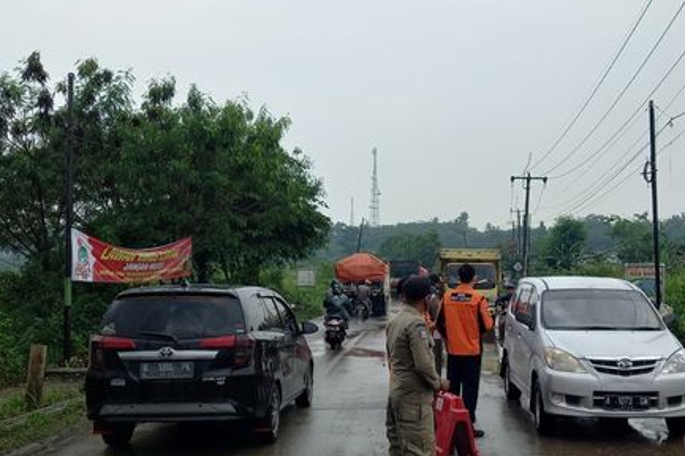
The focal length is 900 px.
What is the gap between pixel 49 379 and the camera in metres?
15.1

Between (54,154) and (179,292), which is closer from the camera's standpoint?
(179,292)

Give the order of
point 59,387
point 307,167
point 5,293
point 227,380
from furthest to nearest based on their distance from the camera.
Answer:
point 307,167 > point 5,293 > point 59,387 > point 227,380

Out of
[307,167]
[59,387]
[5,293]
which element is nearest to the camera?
[59,387]

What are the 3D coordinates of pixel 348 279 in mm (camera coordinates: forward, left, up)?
(37951, -285, -2163)

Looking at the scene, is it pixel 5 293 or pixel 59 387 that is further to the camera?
pixel 5 293

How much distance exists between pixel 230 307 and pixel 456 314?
2.31 metres

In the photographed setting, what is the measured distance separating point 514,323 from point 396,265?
33.1m

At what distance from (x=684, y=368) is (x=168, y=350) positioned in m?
5.34

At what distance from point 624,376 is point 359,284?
28.2m

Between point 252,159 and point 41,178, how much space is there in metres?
5.78

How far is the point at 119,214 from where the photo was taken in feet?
73.3

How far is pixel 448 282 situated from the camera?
90.8 ft

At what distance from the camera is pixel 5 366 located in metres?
14.6

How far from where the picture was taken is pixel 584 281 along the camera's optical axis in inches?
451

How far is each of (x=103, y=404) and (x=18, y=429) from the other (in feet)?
6.97

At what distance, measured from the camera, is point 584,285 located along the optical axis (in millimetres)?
11215

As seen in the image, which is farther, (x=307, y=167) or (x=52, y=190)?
(x=307, y=167)

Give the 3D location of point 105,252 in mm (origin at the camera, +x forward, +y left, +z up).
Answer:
(15643, 3965, -421)

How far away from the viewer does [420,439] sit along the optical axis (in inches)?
237

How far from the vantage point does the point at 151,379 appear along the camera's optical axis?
885 cm

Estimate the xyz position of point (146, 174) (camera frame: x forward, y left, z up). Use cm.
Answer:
(2141, 449, 121)

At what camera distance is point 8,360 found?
14778 millimetres
